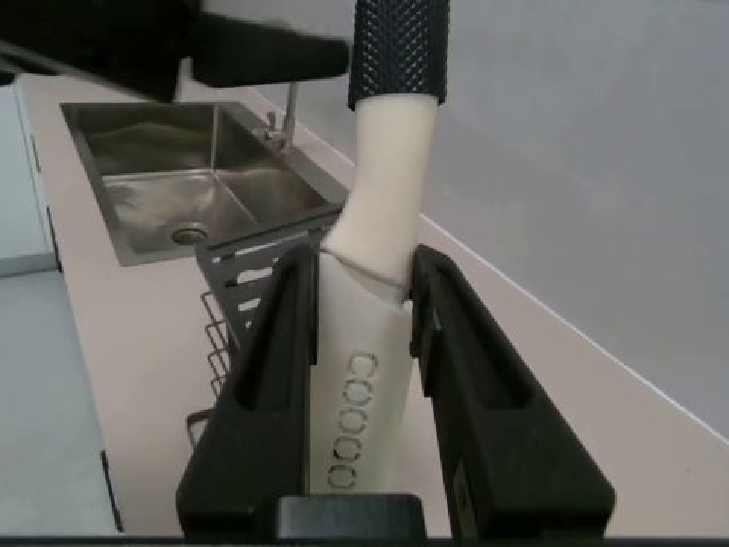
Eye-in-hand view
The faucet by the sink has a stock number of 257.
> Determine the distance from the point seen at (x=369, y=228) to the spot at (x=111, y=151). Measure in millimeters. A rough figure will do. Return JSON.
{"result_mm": 1046}
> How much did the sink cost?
The photo doesn't show what the sink cost, so I can't tell.
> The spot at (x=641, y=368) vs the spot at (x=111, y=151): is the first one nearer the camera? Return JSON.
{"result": true}
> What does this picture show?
A black gripper holds a whitish object with a dark textured end in front of a light countertop that has a metal sink with a faucet and a dark rack beside it.
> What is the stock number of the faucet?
The faucet's stock number is 257.
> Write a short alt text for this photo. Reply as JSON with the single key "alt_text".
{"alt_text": "A black gripper holding a pale object above a kitchen counter with a metal sink and a dark rack"}
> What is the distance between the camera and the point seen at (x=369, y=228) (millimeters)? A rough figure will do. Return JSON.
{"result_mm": 104}
